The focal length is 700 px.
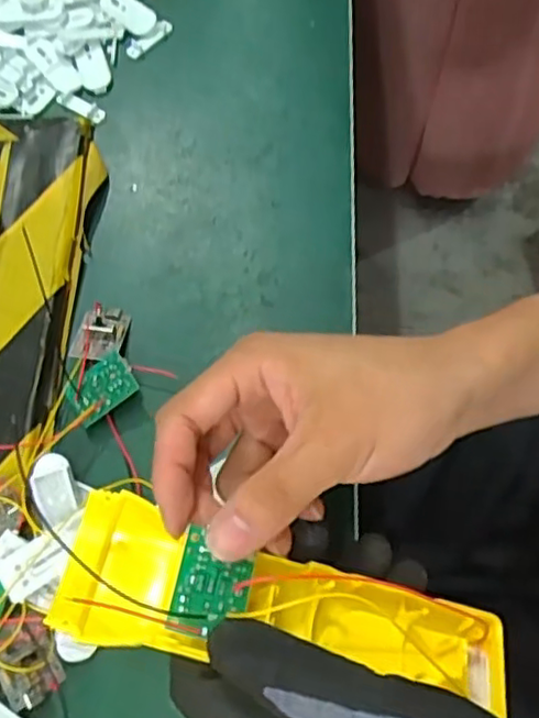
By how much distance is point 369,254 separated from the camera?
1.268 m

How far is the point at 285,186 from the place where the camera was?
1.353ft

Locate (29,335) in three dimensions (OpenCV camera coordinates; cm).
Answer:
(-13.1, -1.3, 37.4)

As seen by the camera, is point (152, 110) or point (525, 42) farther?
point (525, 42)

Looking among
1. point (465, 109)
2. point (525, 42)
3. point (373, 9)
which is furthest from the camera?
point (465, 109)

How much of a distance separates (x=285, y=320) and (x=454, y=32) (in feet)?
2.204

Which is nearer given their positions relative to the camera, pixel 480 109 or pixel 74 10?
pixel 74 10

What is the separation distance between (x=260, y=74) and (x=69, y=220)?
6.30 inches

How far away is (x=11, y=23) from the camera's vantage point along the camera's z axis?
44.9 cm

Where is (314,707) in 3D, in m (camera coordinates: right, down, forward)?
(0.013, 0.105, 0.217)

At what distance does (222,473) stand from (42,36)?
0.329m

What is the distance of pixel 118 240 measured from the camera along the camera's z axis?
40.6 cm

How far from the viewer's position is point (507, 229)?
124.2cm

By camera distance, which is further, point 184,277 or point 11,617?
point 184,277

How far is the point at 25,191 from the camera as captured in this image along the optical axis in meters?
0.404

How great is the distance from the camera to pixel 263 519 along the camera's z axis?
0.241m

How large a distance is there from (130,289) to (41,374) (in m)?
0.069

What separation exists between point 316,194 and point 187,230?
0.079 metres

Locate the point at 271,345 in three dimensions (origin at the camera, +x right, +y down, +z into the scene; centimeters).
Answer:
(0.0, -0.5, 27.6)

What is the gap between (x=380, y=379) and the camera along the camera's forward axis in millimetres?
261

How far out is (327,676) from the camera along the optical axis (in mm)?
222

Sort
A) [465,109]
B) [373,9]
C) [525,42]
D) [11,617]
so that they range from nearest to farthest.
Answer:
[11,617]
[373,9]
[525,42]
[465,109]

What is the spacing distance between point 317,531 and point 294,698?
0.232 feet
